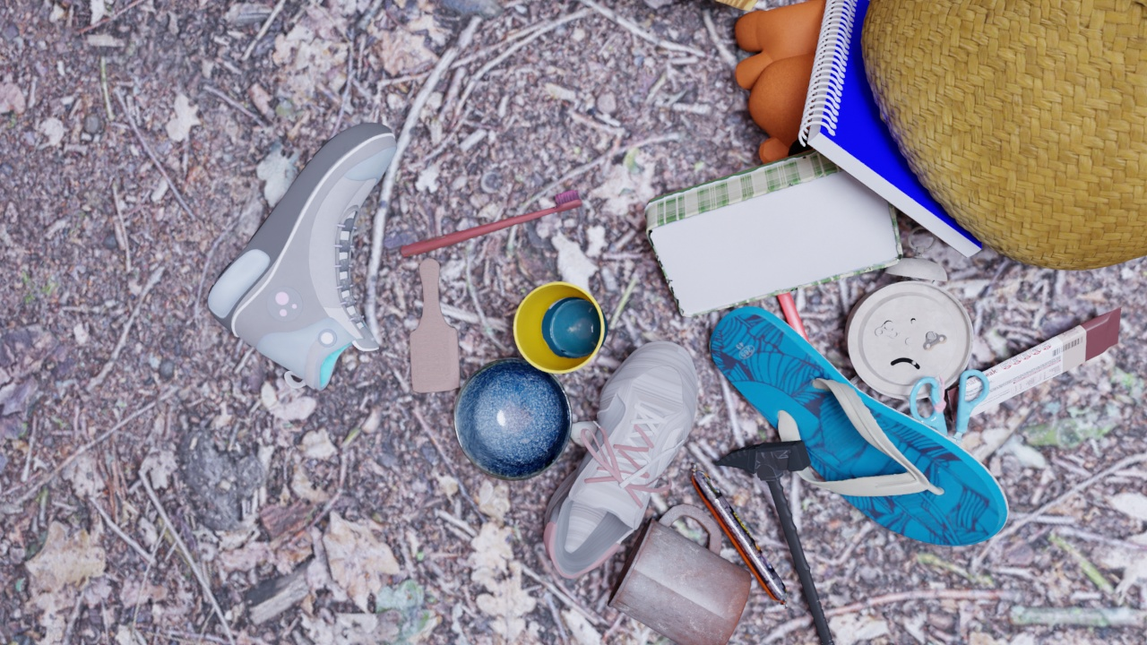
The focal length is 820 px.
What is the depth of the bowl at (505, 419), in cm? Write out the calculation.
Edges: (512, 358), (512, 480)
True size across the line of sight ≈ 11.8 cm
Apparent size = 480 - 358 = 122 px
Depth = focal length × true size / apparent size = 820 × 11.8 / 122 = 79.3 cm
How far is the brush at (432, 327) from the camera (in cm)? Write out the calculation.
Edges: (432, 258), (432, 393)
True size across the line of sight ≈ 13.6 cm
Apparent size = 393 - 258 = 135 px
Depth = focal length × true size / apparent size = 820 × 13.6 / 135 = 82.6 cm
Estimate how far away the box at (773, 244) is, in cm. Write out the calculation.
Edges: (659, 265), (890, 205)
True size across the line of sight ≈ 21.0 cm
Apparent size = √((890 - 659)² + (265 - 205)²) = 239 px
Depth = focal length × true size / apparent size = 820 × 21.0 / 239 = 72.1 cm
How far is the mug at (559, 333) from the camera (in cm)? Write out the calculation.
Edges: (512, 327), (606, 327)
True size across the line of sight ≈ 8.6 cm
Apparent size = 606 - 512 = 94 px
Depth = focal length × true size / apparent size = 820 × 8.6 / 94 = 75.0 cm
